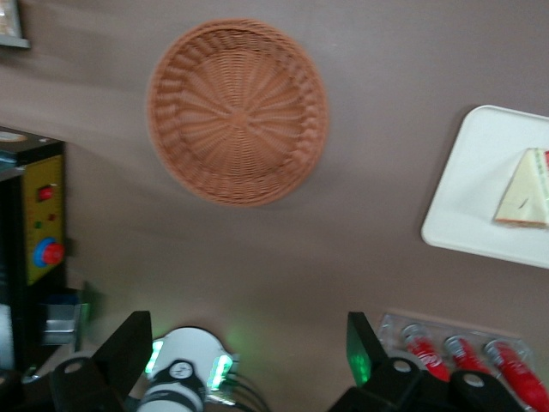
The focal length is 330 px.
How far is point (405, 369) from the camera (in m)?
0.101
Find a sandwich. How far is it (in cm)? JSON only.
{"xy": [525, 190], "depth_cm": 60.1}
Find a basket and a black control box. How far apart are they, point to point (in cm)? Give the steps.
Basket: at (238, 112), depth ~ 57.1 cm
Black control box: at (39, 215), depth ~ 58.2 cm
Difference in the image plane ~ 39.6 cm
Depth difference = 58.2 - 57.1 = 1.1 cm
Straight-line distance = sqrt(difference in the image plane**2 + depth difference**2) = sqrt(39.6**2 + 1.1**2) = 39.6 cm
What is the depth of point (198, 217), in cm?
66.0
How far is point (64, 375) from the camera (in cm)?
10.0
